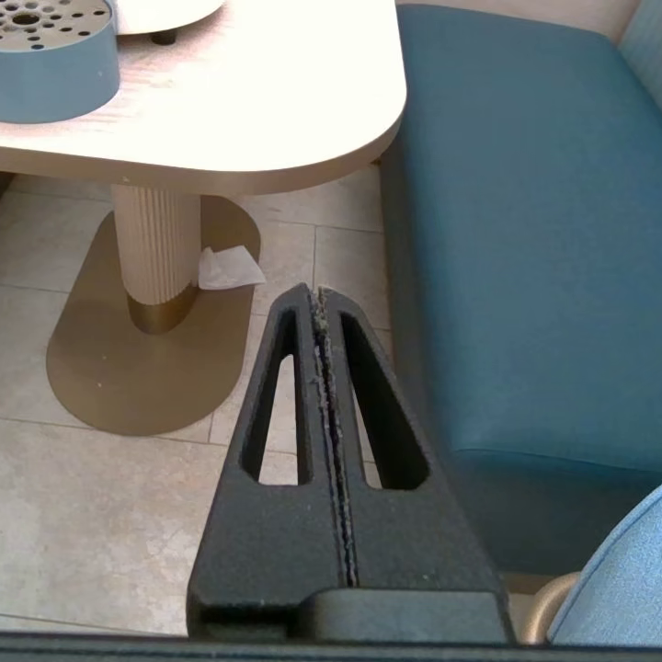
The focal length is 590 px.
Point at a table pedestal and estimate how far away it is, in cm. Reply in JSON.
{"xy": [152, 334], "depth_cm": 118.0}
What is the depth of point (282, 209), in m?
1.467
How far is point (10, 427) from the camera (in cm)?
103.6
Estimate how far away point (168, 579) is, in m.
0.895
